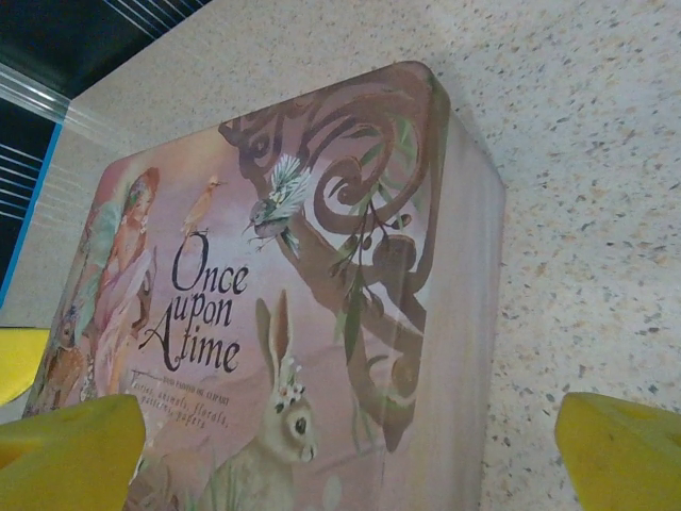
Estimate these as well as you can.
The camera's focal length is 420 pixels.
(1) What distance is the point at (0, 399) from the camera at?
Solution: The point at (0, 399) sits about 10.9 inches away.
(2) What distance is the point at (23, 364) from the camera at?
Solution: The point at (23, 364) sits about 11.3 inches away.
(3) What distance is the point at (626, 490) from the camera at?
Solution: The point at (626, 490) sits about 2.9 inches away.
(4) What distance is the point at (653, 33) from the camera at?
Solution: The point at (653, 33) sits about 6.9 inches away.
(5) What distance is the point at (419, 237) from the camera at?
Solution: The point at (419, 237) sits about 4.7 inches away.
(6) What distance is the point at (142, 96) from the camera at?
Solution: The point at (142, 96) sits about 20.1 inches away.
